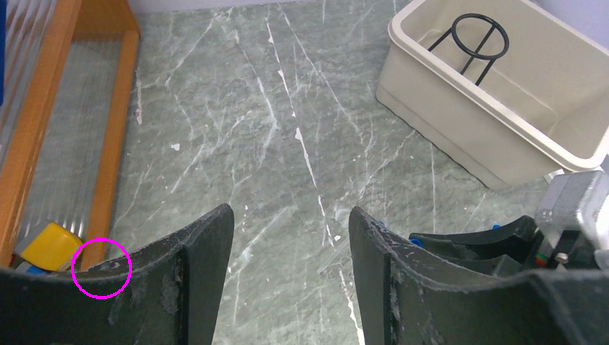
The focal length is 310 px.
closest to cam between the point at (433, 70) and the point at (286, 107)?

the point at (433, 70)

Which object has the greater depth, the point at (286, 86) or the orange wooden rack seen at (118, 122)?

the point at (286, 86)

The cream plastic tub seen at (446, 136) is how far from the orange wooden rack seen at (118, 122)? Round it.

18 inches

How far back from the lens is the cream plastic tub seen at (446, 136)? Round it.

18 inches

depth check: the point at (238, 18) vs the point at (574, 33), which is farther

the point at (238, 18)

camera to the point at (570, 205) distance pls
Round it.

7 inches

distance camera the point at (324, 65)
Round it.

21 inches

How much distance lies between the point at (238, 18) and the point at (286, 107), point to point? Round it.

8 inches

